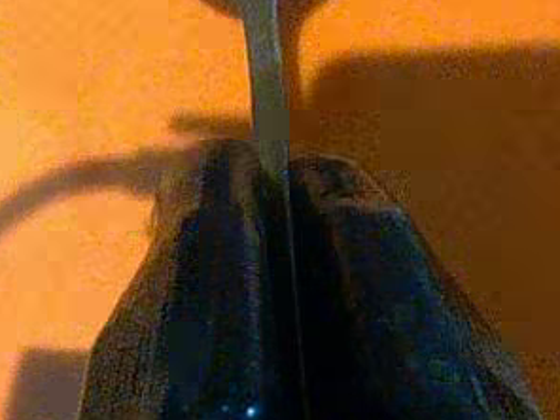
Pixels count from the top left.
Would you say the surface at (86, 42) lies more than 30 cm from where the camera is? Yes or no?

No.

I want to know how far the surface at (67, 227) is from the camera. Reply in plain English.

In this image, the depth of the surface at (67, 227) is roughly 12.5 cm.

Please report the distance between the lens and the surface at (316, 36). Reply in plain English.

From the lens, the surface at (316, 36) is about 13.3 cm away.

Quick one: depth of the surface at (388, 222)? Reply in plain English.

Relative to the camera, the surface at (388, 222) sits at a depth of 7.7 cm.

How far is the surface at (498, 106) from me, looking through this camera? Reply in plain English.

The camera's distance to the surface at (498, 106) comes out to 12.3 cm.

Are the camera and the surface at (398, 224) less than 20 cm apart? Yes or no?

Yes.

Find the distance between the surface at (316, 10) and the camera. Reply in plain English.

Looking through the camera, the surface at (316, 10) is about 13.5 cm away.

